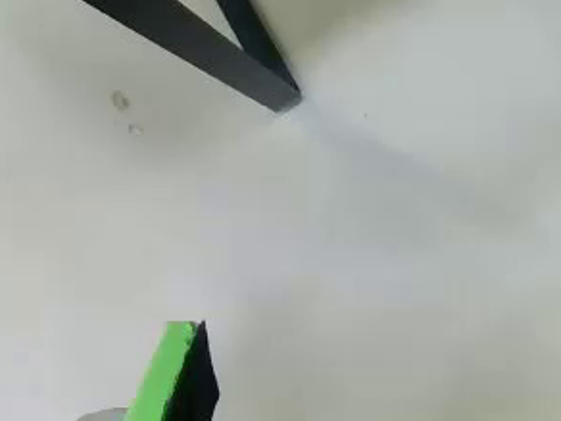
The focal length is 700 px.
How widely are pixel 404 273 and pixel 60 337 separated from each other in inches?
5.58

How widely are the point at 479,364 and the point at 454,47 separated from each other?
11.2cm

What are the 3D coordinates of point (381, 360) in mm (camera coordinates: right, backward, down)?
(34, -240, 53)

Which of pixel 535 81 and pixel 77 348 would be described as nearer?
pixel 535 81

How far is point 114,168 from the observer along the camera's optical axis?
26.9 centimetres

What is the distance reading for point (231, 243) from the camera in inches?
10.06

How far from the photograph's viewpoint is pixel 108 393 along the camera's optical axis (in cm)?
26.9

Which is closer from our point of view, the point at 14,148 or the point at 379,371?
the point at 379,371

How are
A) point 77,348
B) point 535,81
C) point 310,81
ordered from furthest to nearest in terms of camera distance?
point 77,348 → point 310,81 → point 535,81

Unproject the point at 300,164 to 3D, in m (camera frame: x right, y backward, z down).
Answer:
(0.007, -0.249, -0.016)

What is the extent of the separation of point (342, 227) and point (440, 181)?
1.49 inches

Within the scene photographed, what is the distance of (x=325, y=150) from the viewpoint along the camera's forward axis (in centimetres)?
24.7

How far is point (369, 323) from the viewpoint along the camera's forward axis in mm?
241

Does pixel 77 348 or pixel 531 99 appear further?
pixel 77 348

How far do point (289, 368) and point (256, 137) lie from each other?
0.084 metres

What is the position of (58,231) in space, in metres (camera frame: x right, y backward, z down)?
(-0.091, -0.276, 0.010)

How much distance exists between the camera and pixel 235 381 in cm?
25.4

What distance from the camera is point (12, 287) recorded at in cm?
28.2

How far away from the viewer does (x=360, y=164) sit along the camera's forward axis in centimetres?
24.3

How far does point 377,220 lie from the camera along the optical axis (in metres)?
0.241

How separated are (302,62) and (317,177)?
4.3 centimetres

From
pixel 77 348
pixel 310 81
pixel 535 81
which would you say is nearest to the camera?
pixel 535 81
